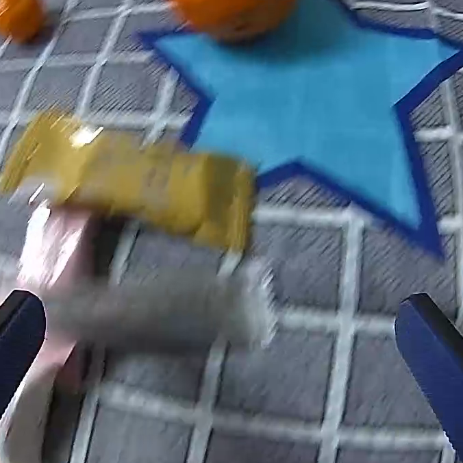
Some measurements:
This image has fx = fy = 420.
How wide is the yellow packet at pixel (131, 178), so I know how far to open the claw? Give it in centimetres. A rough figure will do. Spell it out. three centimetres
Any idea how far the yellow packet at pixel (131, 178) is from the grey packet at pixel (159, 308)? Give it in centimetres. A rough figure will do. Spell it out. five centimetres
